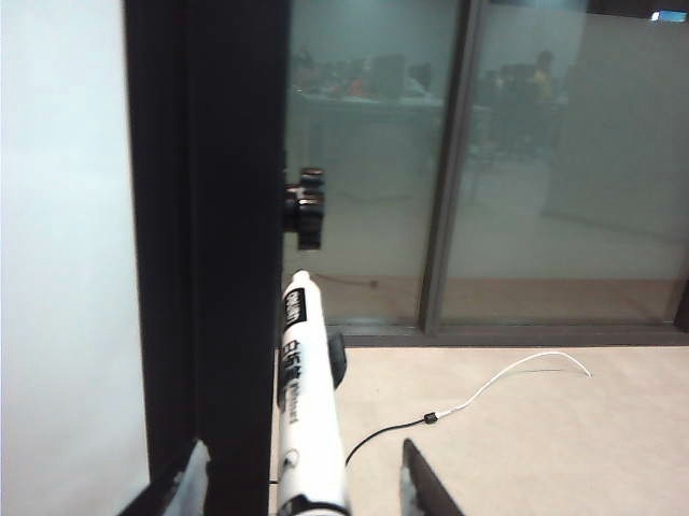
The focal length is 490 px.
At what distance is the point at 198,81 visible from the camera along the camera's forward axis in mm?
104

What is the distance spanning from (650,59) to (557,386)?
1074 mm

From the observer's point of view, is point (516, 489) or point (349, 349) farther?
point (349, 349)

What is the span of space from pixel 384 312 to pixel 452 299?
0.241 metres

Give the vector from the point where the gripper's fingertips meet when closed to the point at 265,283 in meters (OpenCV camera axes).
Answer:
(-0.012, -0.030, 0.027)

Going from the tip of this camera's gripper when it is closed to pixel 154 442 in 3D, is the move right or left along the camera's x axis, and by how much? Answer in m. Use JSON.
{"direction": "left", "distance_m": 0.050}

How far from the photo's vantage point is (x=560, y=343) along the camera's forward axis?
1812 mm

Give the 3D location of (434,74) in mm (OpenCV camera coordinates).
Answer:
(241, -525, 1415)

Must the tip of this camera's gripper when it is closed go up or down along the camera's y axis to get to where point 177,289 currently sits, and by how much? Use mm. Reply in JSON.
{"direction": "up", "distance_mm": 29}

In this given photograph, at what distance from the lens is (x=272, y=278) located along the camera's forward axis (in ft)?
0.404

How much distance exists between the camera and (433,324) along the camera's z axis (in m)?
1.713

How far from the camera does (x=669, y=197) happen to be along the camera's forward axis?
165.5 centimetres

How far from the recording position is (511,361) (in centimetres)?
174.9

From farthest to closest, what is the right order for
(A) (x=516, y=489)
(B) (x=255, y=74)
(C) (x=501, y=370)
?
(C) (x=501, y=370) > (A) (x=516, y=489) > (B) (x=255, y=74)

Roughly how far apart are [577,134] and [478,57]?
1.355ft

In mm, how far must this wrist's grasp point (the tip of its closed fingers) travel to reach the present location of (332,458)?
16

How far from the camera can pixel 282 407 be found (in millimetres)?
125

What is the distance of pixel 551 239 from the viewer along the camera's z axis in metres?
1.665

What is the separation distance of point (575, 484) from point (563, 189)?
2.880ft

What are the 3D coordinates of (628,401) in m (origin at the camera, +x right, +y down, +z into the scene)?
(0.915, 0.479, 1.623)

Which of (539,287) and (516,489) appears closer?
(516,489)

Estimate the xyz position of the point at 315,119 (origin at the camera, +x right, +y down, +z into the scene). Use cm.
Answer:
(-10.1, -39.8, 142.4)

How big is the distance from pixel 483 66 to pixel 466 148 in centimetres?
23.6

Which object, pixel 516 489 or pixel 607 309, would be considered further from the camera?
pixel 607 309

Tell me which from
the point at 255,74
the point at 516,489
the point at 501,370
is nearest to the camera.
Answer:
the point at 255,74

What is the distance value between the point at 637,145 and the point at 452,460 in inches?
44.71

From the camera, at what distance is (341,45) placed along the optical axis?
53.32 inches
